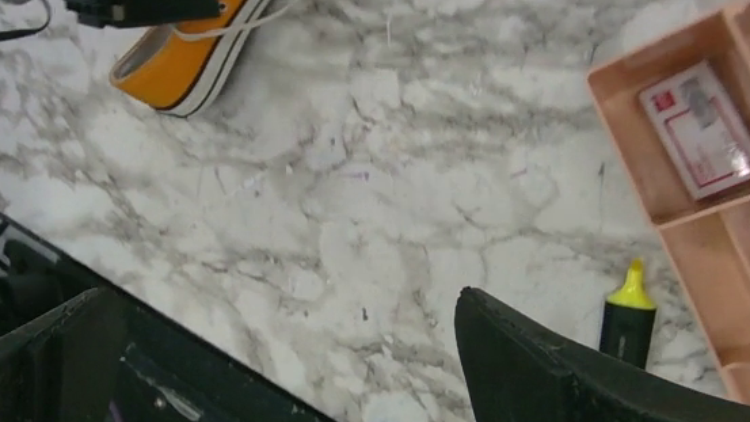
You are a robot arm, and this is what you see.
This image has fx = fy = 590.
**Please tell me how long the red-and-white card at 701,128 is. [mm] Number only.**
69

